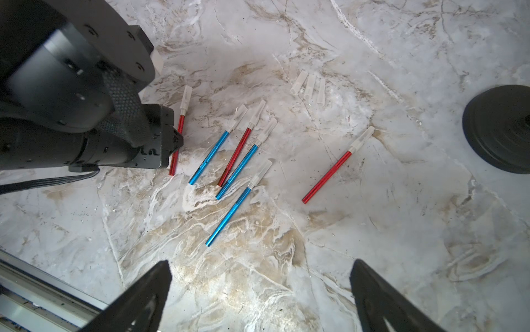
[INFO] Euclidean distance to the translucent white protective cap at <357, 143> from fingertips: 23.1cm
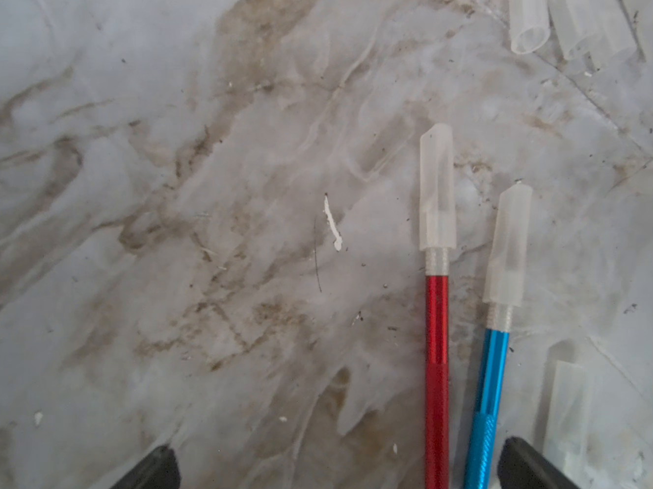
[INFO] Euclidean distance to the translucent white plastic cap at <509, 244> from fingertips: 8.9cm
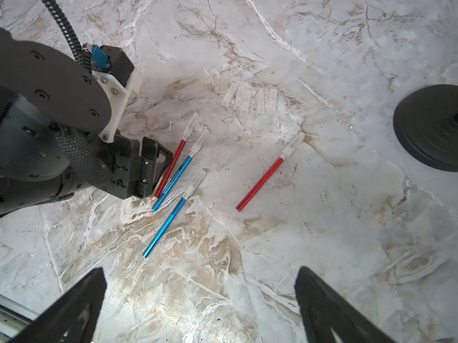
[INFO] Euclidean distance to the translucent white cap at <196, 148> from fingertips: 22.8cm
